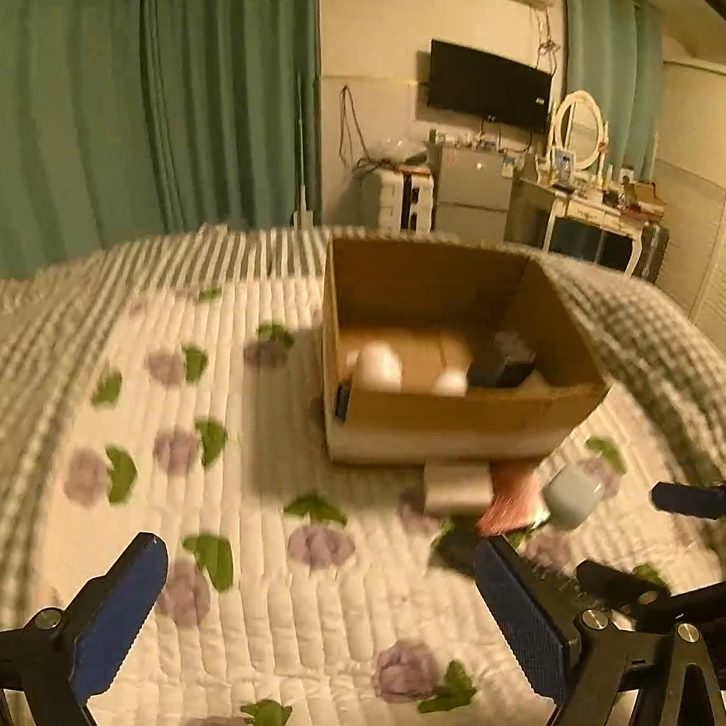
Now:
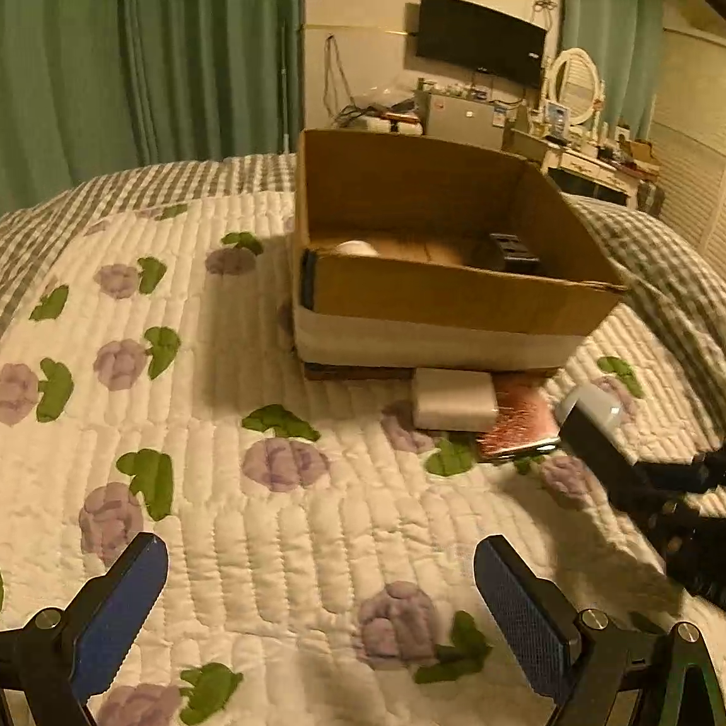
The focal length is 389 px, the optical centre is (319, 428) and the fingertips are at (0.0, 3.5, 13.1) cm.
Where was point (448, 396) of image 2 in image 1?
[452, 486]
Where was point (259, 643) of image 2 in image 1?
[301, 683]
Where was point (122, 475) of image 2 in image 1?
[188, 553]
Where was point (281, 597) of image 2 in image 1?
[319, 649]
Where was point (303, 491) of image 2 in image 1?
[335, 569]
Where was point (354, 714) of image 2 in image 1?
out of view
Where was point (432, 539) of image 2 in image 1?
[434, 606]
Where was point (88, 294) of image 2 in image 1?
[140, 382]
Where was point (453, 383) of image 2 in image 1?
[456, 475]
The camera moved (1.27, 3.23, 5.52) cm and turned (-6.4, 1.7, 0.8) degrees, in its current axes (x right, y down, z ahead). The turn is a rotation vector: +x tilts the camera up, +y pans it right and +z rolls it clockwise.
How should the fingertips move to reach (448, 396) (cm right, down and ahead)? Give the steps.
In image 1: (452, 486)
Lens distortion: too large to triangulate
Estimated depth ≈ 23.5 cm
Right of the camera ≈ 8.1 cm
Down from the camera ≈ -2.0 cm
From the fingertips = (right, down, depth) − fingertips = (8.1, -2.0, 23.5) − (0.0, 3.5, 13.1) = (8.1, -5.5, 10.4) cm
Between the fingers? no
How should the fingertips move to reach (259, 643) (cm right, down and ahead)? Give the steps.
In image 1: (301, 683)
Lens distortion: too large to triangulate
Estimated depth ≈ 15.7 cm
Right of the camera ≈ -2.7 cm
Down from the camera ≈ 9.8 cm
From the fingertips = (right, down, depth) − fingertips = (-2.7, 9.8, 15.7) − (0.0, 3.5, 13.1) = (-2.7, 6.3, 2.6) cm
Between the fingers? no
